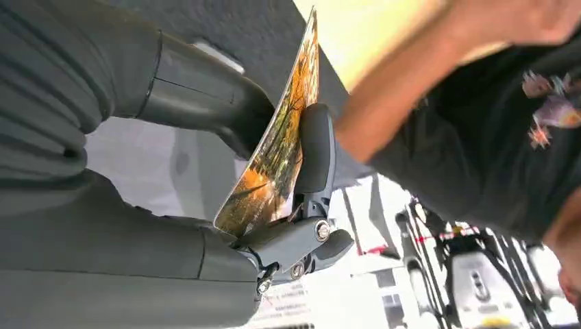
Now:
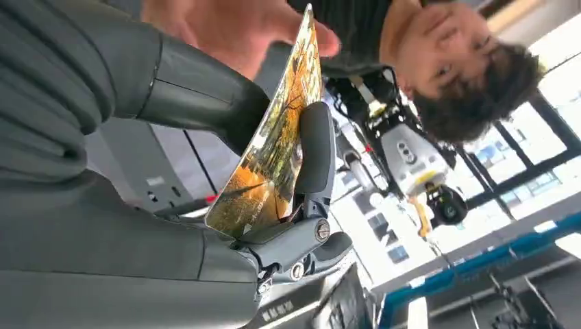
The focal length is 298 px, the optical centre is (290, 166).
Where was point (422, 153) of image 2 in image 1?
[497, 293]
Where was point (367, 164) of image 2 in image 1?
[429, 278]
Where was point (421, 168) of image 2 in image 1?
[492, 310]
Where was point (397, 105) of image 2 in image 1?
[477, 229]
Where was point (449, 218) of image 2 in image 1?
out of view
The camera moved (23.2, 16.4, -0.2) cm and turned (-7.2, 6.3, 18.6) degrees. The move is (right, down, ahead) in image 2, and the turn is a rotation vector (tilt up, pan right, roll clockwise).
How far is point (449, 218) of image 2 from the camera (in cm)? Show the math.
Same point in image 1: out of view, so can't triangulate
Depth ~ 154.3 cm
